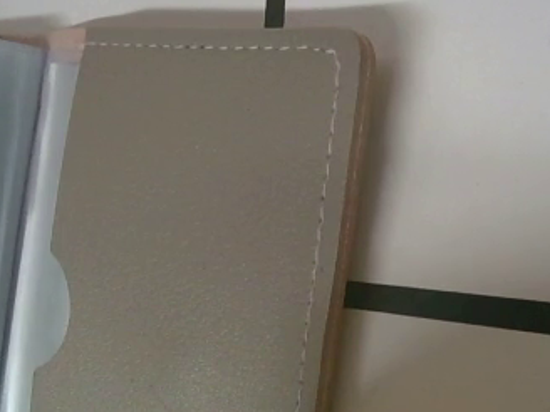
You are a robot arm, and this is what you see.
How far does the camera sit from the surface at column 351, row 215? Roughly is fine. 94 mm
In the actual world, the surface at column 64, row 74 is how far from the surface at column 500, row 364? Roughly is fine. 94 mm
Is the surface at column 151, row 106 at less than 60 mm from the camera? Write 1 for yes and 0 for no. 0
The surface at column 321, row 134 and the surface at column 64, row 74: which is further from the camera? The surface at column 64, row 74
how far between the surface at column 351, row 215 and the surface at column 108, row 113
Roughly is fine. 47 mm
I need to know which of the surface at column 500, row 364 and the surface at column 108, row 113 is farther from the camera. The surface at column 108, row 113
